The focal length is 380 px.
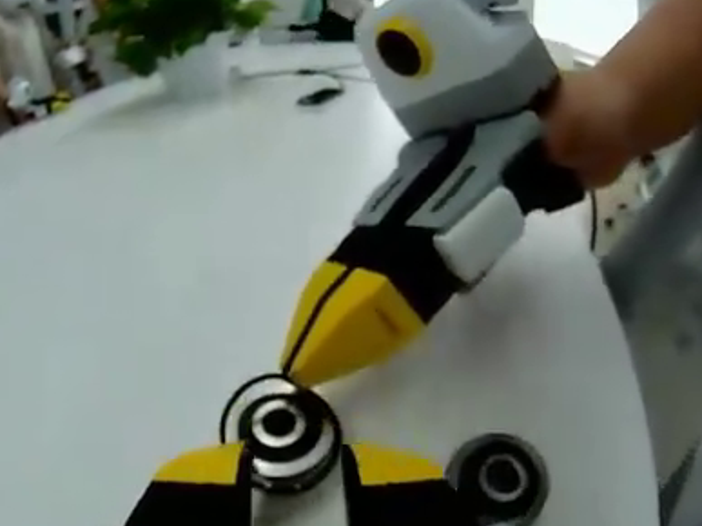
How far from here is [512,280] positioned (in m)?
0.233

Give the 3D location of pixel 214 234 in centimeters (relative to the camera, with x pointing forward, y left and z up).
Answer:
(26.2, 9.6, 2.0)

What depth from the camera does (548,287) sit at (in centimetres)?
22.8

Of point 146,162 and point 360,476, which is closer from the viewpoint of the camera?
point 360,476

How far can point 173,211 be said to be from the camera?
29.0 cm

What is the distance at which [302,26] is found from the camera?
1.776m

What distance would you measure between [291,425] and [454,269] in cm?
7.9

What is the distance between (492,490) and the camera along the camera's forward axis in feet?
0.362

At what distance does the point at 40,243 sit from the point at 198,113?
0.372m

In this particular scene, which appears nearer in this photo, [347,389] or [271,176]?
[347,389]

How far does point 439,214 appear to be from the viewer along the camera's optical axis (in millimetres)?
129

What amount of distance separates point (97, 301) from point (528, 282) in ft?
0.899

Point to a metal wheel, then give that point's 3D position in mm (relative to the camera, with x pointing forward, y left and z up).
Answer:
[280,434], at (127, 24, -62)

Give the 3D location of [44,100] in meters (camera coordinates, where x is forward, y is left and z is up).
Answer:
(0.739, 0.820, 0.461)

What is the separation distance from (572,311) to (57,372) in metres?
0.299

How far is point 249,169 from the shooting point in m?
0.355

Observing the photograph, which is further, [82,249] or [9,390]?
[82,249]

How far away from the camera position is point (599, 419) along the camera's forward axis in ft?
0.492
